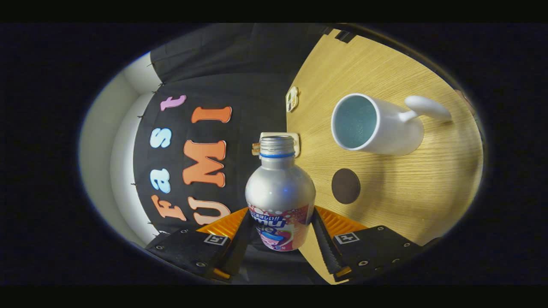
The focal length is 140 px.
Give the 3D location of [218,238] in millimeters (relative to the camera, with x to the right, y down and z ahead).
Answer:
(-38, 58, 71)

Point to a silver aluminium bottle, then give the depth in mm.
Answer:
[280, 192], 97 mm

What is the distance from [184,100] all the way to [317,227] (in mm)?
908

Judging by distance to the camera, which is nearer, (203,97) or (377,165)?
(377,165)

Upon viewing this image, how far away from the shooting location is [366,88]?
147mm

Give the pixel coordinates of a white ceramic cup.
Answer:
[376, 126]

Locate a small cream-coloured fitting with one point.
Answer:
(292, 99)

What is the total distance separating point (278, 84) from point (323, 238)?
2.739ft

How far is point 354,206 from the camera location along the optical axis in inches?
6.90

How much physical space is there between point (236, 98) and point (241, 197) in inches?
24.32

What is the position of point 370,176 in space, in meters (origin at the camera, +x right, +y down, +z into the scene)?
(0.122, 0.025, 0.153)

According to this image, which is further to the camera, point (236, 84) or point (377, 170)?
point (236, 84)

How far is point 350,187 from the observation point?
19.0 cm

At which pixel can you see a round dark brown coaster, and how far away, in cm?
(346, 185), 20.2 cm

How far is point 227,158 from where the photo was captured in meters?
0.684

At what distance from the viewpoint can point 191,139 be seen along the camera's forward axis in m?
0.640

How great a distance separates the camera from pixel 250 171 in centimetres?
71.2

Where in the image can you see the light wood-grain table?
(411,188)

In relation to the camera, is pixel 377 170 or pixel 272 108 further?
pixel 272 108

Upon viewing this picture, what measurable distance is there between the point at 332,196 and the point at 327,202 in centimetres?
2.1

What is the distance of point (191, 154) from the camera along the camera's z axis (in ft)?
2.107

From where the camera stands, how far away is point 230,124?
2.221 feet
